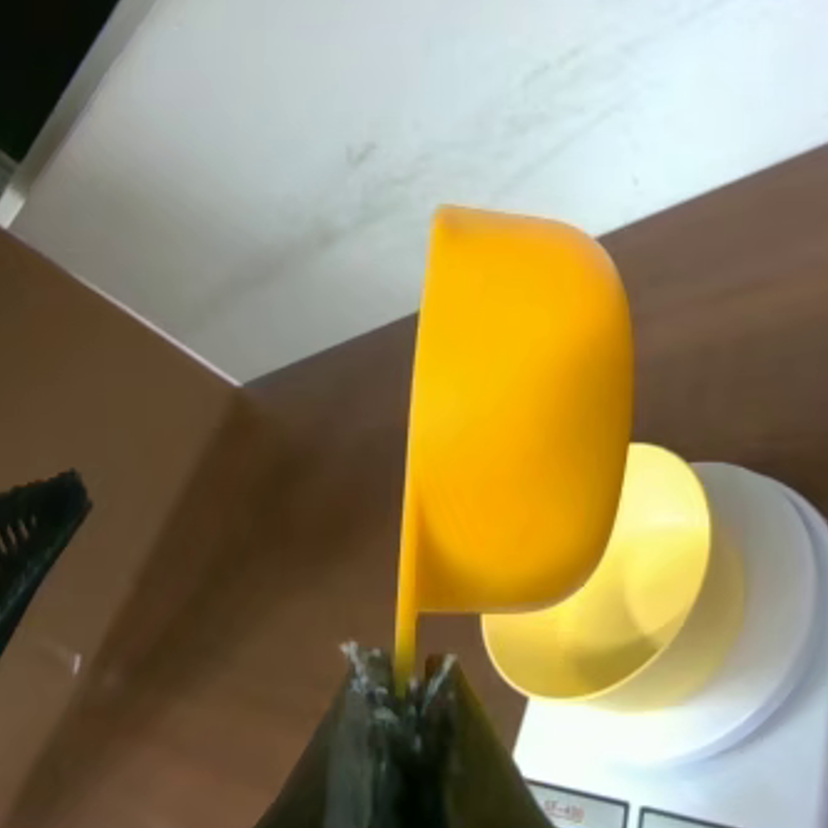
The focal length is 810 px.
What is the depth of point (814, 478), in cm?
38.8
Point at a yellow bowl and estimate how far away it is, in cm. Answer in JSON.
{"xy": [620, 647], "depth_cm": 36.1}
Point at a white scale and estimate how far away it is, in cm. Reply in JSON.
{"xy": [709, 772], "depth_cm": 31.7}
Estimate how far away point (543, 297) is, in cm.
10.5
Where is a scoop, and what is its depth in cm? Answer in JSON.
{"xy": [520, 349], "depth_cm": 10.1}
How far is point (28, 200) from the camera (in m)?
0.945
